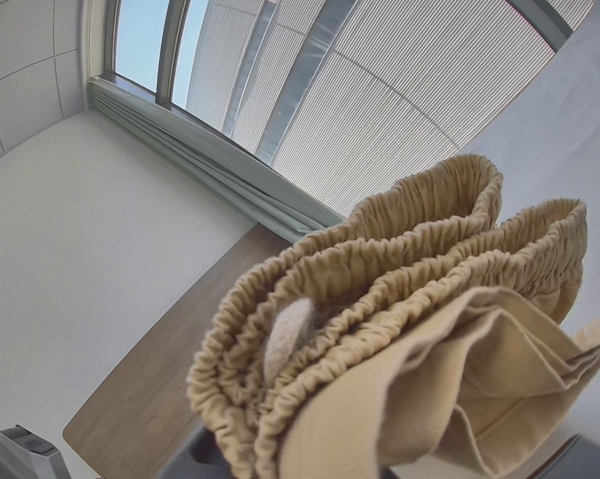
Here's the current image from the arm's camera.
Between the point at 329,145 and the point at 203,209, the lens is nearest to the point at 329,145.
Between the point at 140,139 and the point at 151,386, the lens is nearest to the point at 151,386.
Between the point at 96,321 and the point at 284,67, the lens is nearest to the point at 96,321.
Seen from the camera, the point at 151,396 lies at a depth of 586 millimeters.
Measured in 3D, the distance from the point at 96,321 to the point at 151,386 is 385 millimeters.
